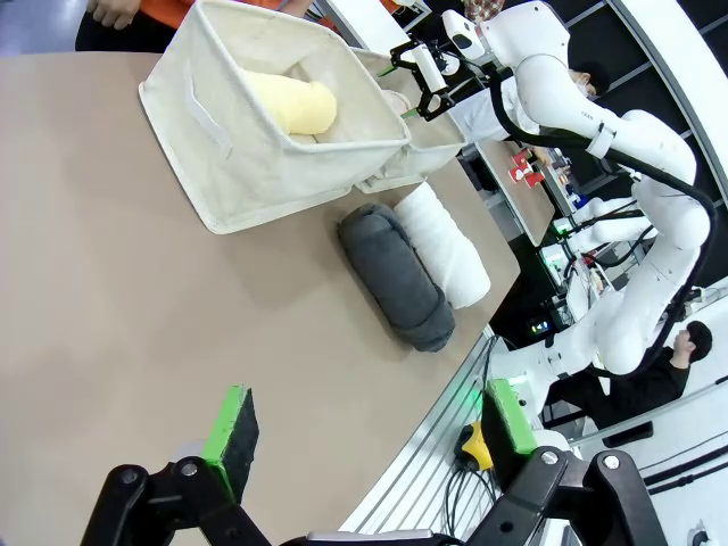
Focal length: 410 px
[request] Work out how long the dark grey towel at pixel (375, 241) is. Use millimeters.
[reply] Roughly 209 mm
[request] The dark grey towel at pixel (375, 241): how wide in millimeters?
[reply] Roughly 74 mm
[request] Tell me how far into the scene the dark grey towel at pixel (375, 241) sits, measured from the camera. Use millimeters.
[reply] Roughly 510 mm
